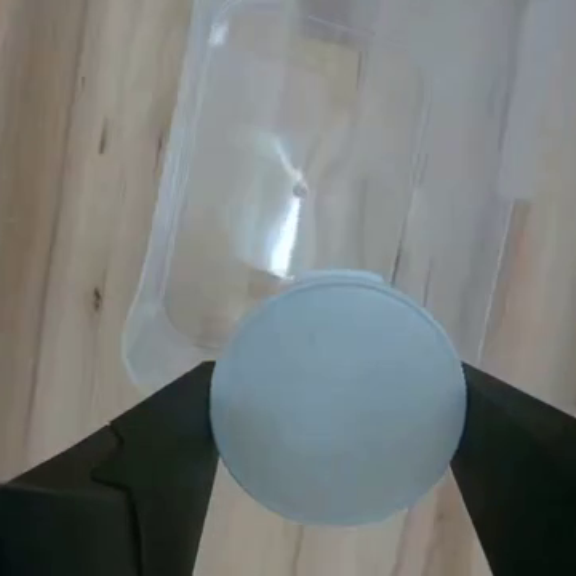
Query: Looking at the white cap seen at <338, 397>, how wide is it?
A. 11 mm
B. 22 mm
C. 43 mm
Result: C
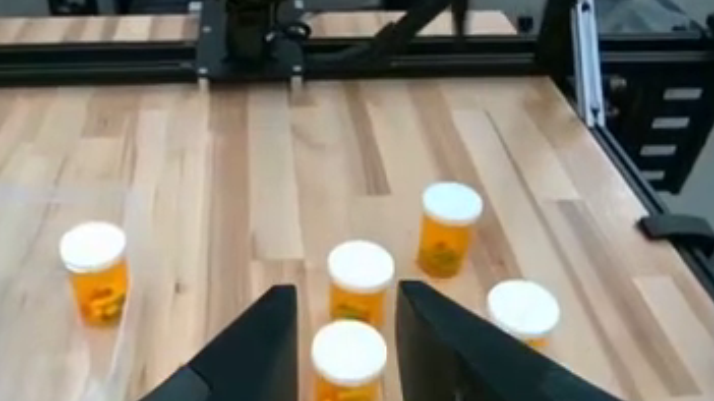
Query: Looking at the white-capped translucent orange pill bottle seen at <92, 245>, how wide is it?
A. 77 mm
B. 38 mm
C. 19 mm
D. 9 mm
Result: B
